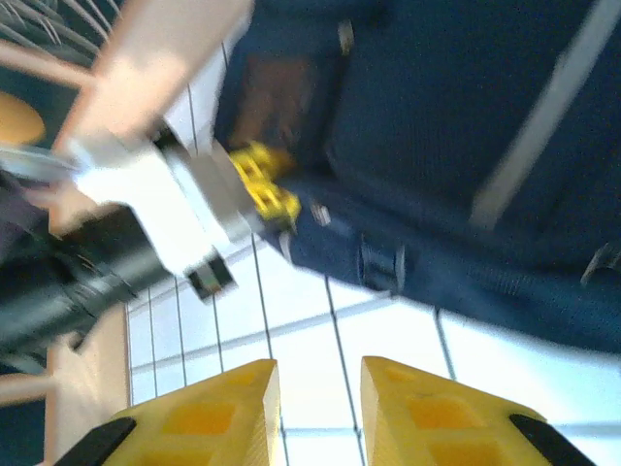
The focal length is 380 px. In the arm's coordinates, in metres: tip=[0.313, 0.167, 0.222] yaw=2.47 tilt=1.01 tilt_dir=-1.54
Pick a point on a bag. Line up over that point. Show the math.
Bag: pixel (456, 116)
Going straight down, the gripper lands at: (557, 345)
Error right in the image: about -0.009 m
Error up in the image: about 0.124 m
Image right, in the arm's axes = (cos(yaw), sin(yaw)) = (cos(2.47), sin(2.47)) = (-0.783, 0.622)
Image up, in the arm's axes = (-sin(yaw), cos(yaw)) = (-0.622, -0.783)
Move = error right * image right + error up * image up = -0.009 * (-0.783, 0.622) + 0.124 * (-0.622, -0.783) = (-0.070, -0.103) m
Goal = tip + move = (0.313, 0.167) + (-0.070, -0.103) = (0.243, 0.064) m
Distance to move = sqrt((-0.070)^2 + (-0.103)^2) = 0.125 m
Already lined up (within 0.02 m)? 0.125 >= 0.02, so no
